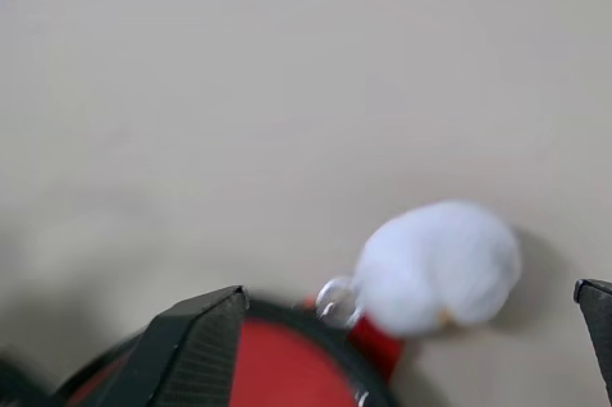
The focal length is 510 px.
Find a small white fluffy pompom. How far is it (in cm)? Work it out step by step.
Location: (438, 265)
Edge pixels: (349, 284), (520, 251)
Size in pixels = √((520 - 349)² + (284 - 251)²) = 174 px
Actual size ≈ 7.4 cm
Depth = focal length · actual size / size in pixels = 510 · 7.4 / 174 = 21.7 cm
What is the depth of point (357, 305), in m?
0.218
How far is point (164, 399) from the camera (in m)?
0.066
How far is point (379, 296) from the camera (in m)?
0.205
